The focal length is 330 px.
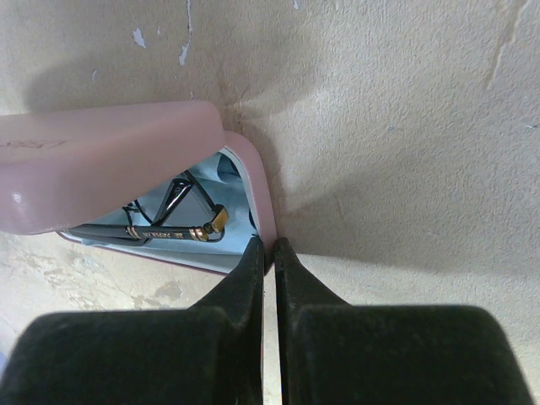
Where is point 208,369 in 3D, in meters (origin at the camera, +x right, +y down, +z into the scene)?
(-0.007, 0.017, 0.033)

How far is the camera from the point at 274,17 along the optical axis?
104 millimetres

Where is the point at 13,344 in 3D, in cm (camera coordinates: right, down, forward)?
(-42.8, 22.5, 53.4)

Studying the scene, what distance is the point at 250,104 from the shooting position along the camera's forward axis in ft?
0.404

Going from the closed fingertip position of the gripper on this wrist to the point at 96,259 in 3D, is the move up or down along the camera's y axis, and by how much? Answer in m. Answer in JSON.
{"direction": "down", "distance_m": 0.023}

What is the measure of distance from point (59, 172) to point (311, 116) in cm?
7.8

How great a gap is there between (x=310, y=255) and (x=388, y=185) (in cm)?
5.0

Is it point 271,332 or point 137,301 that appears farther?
point 137,301

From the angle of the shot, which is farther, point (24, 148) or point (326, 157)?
point (326, 157)

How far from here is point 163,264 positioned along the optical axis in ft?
0.676

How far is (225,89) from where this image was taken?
0.124m

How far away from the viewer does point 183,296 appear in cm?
21.5

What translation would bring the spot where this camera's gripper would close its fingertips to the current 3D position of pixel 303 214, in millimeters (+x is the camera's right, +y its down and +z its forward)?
(13, -13, -11)

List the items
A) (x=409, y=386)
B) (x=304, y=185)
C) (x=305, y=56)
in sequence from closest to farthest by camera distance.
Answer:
(x=409, y=386) < (x=305, y=56) < (x=304, y=185)

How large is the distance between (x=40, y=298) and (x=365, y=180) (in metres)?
0.381

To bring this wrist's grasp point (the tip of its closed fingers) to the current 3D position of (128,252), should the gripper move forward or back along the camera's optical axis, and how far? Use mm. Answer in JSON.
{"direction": "forward", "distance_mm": 63}

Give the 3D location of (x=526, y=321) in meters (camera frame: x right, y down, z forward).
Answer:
(0.090, 0.041, 0.118)

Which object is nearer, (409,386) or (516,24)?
(409,386)

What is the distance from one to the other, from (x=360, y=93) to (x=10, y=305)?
50.9cm

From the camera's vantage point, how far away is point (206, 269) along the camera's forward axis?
17.3cm

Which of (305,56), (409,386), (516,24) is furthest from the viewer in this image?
(305,56)

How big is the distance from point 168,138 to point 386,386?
0.261ft

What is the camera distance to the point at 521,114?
88mm

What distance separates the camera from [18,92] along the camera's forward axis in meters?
0.183

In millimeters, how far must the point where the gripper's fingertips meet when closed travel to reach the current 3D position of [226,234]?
23

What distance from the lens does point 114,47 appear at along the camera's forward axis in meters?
0.138

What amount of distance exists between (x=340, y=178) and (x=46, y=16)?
148 millimetres
